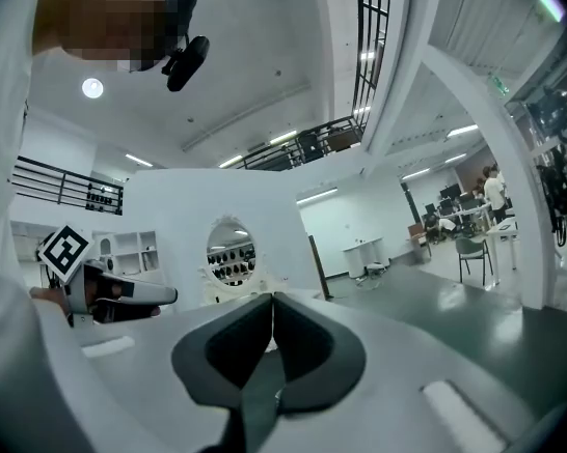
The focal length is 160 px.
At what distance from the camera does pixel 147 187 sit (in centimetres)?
235.3

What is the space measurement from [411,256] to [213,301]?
4795 millimetres

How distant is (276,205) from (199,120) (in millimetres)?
4966

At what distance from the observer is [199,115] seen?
13.120 feet

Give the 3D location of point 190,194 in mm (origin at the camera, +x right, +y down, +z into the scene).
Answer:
(-1391, -473, 2085)

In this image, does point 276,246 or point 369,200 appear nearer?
point 276,246

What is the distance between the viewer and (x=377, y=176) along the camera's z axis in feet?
13.749

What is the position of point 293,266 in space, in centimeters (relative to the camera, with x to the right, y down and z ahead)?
(10.3, 41.9, 160.2)

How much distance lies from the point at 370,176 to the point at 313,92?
350.6cm

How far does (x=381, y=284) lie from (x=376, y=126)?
292.7cm

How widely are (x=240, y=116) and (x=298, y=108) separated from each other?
217.4 centimetres

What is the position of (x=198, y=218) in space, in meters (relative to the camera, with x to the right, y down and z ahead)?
(-1.174, -0.105, 1.995)

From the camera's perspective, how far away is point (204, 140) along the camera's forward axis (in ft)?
16.442

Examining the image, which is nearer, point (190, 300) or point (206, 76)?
point (190, 300)

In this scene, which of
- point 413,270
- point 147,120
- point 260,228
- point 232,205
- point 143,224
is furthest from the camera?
point 147,120

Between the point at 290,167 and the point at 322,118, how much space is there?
3.318 m

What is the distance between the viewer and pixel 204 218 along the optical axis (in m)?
1.976

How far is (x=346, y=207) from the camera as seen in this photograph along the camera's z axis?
4350 millimetres

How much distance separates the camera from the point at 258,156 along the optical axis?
160.52 inches

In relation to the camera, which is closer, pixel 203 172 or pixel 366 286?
pixel 203 172

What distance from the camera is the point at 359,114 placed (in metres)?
3.049

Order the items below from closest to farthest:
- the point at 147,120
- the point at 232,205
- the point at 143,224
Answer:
the point at 232,205 → the point at 143,224 → the point at 147,120

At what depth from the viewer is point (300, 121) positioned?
18.558 ft
